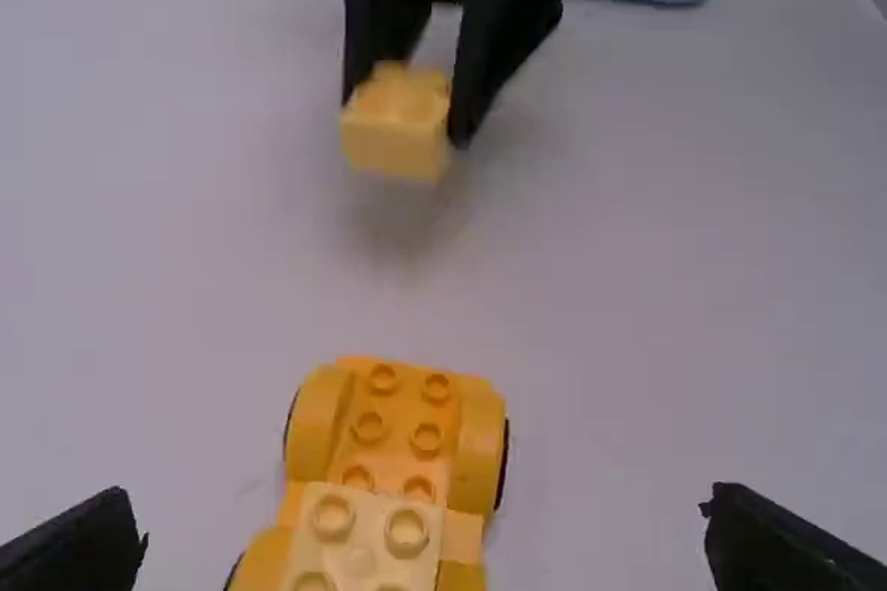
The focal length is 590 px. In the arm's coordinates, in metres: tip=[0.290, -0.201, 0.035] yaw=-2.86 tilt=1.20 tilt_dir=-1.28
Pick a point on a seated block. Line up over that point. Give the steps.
Seated block: pixel (357, 576)
Spot straight below the gripper: (428, 588)
Error right in the picture ≈ -0.014 m
Error up in the picture ≈ 0.002 m
Picture right, in the arm's axes = (cos(yaw), sin(yaw)) = (cos(-2.86), sin(-2.86)) = (-0.961, -0.278)
Picture up, in the arm's axes = (-sin(yaw), cos(yaw)) = (0.278, -0.961)
Move = error right × picture right + error up × picture up = -0.014 × (-0.961, -0.278) + 0.002 × (0.278, -0.961) = (0.014, 0.002) m
Goal = tip + move = (0.290, -0.201) + (0.014, 0.002) = (0.304, -0.199) m
Length of the move = √(0.014² + 0.002²) = 0.014 m
Already lined up (within 0.02 m)? 0.014 < 0.02, so yes
